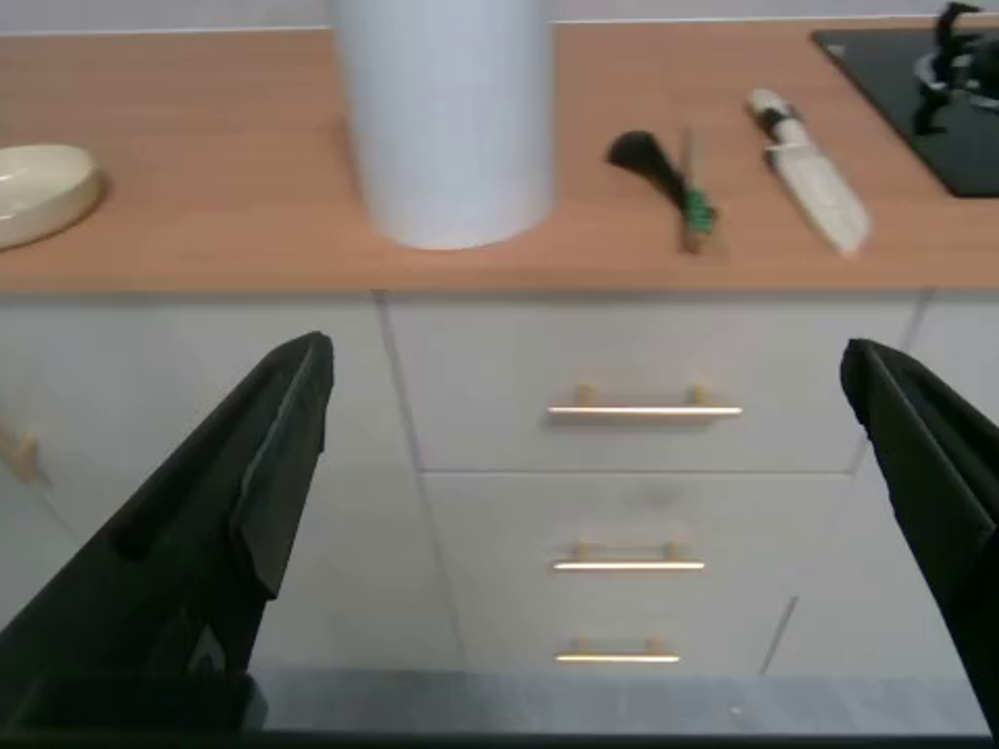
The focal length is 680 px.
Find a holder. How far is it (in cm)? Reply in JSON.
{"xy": [442, 115], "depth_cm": 40.6}
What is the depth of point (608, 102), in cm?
66.1
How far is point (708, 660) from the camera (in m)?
0.947
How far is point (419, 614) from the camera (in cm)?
86.7
